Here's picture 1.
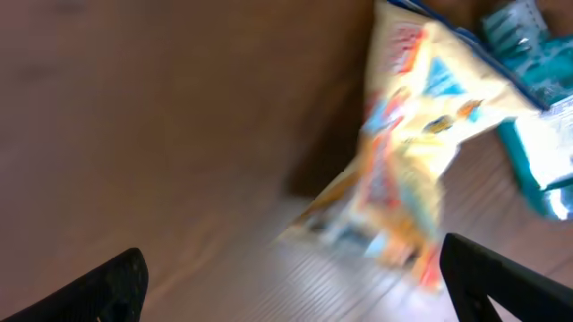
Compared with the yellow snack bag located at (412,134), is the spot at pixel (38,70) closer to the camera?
Nope
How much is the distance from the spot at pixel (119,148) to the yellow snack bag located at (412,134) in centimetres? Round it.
The real-world distance between the spot at pixel (119,148) and the yellow snack bag located at (412,134) is approximately 27 centimeters.
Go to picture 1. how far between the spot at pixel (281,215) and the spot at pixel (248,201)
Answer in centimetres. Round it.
The straight-line distance between the spot at pixel (281,215) and the spot at pixel (248,201) is 4 centimeters.
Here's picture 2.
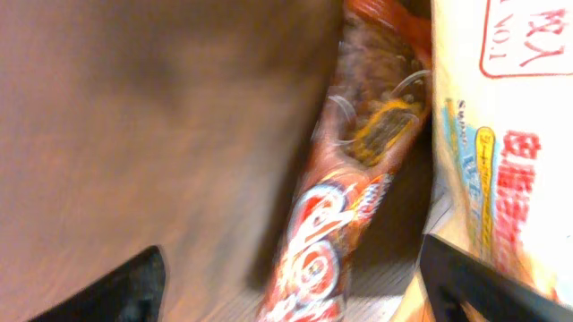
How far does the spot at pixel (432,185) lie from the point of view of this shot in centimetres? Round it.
The distance between the lens and the spot at pixel (432,185) is 15 centimeters.
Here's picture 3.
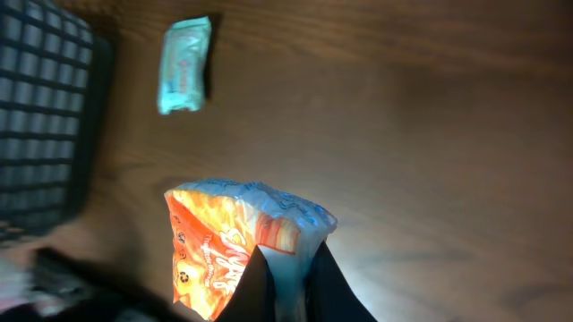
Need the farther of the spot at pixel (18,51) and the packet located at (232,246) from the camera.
As for the spot at pixel (18,51) and the packet located at (232,246), the farther away is the spot at pixel (18,51).
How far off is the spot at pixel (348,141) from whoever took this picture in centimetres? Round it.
The depth of the spot at pixel (348,141) is 33 centimeters.
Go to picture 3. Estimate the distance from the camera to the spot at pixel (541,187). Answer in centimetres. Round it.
From the lens, the spot at pixel (541,187) is about 27 centimeters away.
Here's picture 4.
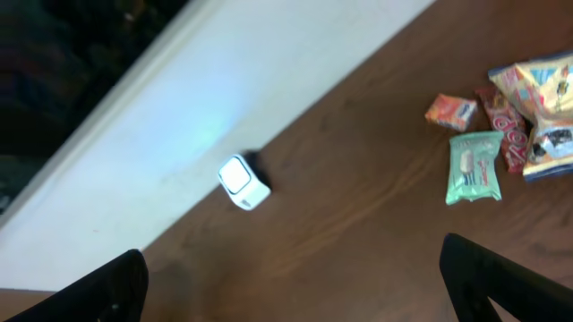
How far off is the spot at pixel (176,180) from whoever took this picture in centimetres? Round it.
The spot at pixel (176,180) appears at a camera distance of 83 centimeters.
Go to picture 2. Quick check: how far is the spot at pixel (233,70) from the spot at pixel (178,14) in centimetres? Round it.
Measured point to point, the spot at pixel (233,70) and the spot at pixel (178,14) are 3 centimeters apart.
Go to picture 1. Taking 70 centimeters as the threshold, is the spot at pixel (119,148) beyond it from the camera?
Nope
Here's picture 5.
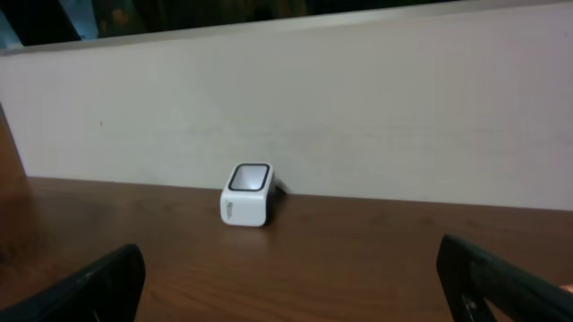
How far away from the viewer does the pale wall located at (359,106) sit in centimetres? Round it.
The photo places the pale wall located at (359,106) at a depth of 58 centimeters.
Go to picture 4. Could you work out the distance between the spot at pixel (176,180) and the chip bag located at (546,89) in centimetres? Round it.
The actual distance between the spot at pixel (176,180) and the chip bag located at (546,89) is close to 82 centimeters.
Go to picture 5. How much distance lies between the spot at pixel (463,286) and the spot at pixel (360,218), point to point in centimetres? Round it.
The 3D distance between the spot at pixel (463,286) and the spot at pixel (360,218) comes to 49 centimeters.
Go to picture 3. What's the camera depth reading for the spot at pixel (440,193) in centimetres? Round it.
The camera sees the spot at pixel (440,193) at a depth of 30 centimeters.
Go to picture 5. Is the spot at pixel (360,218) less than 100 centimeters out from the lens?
Yep
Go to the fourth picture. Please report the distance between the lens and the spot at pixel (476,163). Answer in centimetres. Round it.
The distance between the lens and the spot at pixel (476,163) is 49 centimeters.
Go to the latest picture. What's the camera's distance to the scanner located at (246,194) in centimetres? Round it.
Along the camera's viewing axis, the scanner located at (246,194) is 54 centimeters out.
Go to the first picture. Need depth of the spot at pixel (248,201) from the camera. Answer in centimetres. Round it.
The spot at pixel (248,201) is at a depth of 29 centimeters.
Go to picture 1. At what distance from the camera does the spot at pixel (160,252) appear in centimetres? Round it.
Seen from the camera, the spot at pixel (160,252) lies at a depth of 31 centimeters.
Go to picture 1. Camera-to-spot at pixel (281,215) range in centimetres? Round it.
By my estimate, the spot at pixel (281,215) is 29 centimeters from the camera.
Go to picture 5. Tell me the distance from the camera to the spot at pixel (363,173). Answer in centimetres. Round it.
The range from the camera to the spot at pixel (363,173) is 62 centimeters.
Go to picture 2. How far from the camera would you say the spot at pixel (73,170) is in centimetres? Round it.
Relative to the camera, the spot at pixel (73,170) sits at a depth of 16 centimeters.
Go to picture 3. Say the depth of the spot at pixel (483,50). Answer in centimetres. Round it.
The depth of the spot at pixel (483,50) is 29 centimeters.
